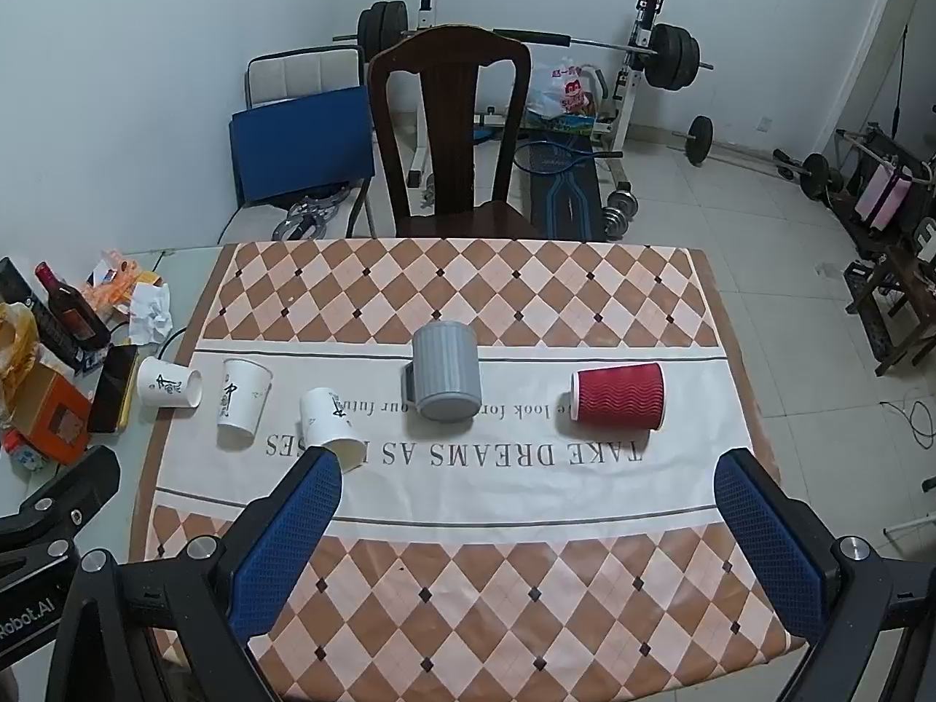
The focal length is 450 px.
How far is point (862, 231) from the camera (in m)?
2.16
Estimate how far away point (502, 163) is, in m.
1.24
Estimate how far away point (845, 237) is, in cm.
220.1
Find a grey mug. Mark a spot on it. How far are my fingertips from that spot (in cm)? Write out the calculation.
Where the fingertips would meet: pixel (532, 447), depth ≈ 12.9 cm
Grey mug: pixel (446, 371), depth ≈ 50.3 cm
Ahead = object depth − fingertip depth = 50.3 − 12.9 = 37.4 cm
Right of the fingertips ≈ -9.5 cm
Down from the fingertips ≈ 1.8 cm
Distance = √(ahead² + right² + down²) = √(37.4² + (-9.5)² + 1.8²) = 38.6 cm
